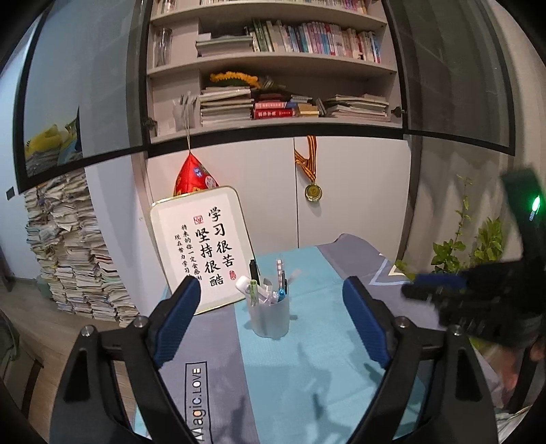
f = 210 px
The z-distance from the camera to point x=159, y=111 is 62 centimeters.
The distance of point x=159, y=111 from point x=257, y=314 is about 75 centimeters.
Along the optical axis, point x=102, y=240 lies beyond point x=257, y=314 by 38 centimeters.
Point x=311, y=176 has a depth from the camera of 70 centimeters.
